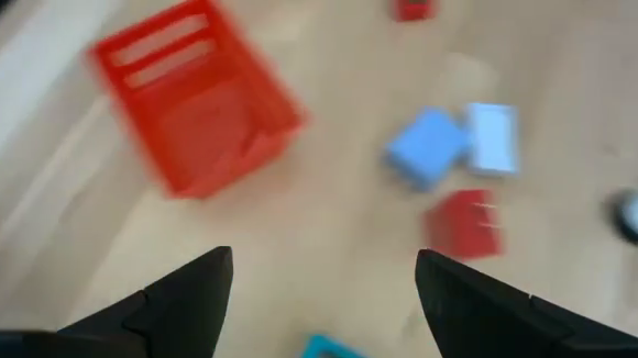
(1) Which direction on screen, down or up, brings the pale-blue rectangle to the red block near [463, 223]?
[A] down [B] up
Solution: [A] down
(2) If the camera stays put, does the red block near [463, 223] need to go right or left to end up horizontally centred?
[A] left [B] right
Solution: [A] left
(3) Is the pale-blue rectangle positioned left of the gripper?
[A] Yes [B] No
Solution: [B] No
